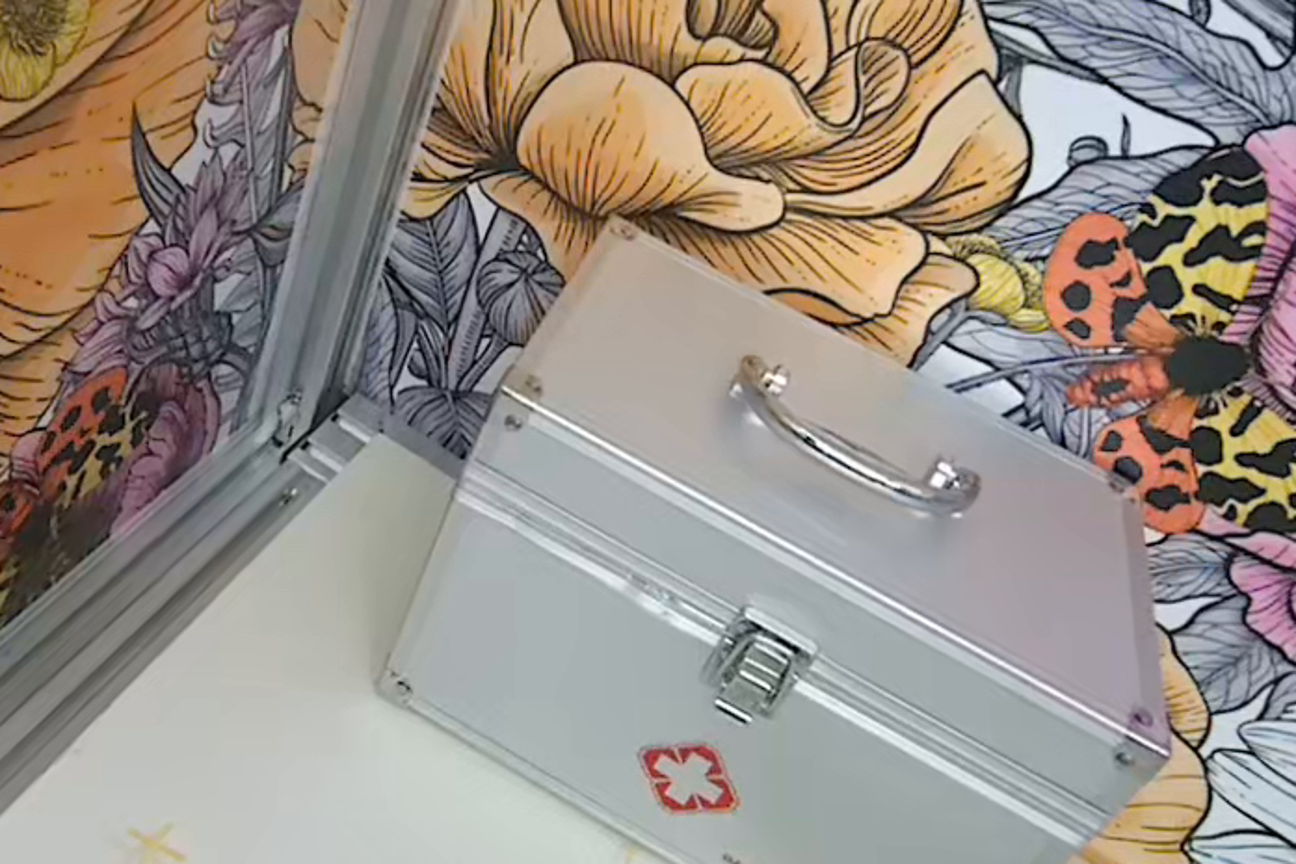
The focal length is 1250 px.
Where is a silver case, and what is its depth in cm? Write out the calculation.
Pixel: (657, 526)
Endpoints: (484, 431), (1122, 806)
Span in pixels = sqrt((1122 - 484)^2 + (806 - 431)^2) = 740 px
True span: about 24.7 cm
Distance from the camera = focal length * true span / span in pixels = 1250 * 24.7 / 740 = 41.7 cm
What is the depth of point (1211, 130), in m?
0.467
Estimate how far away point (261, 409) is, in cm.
67.6
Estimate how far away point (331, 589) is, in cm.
56.6
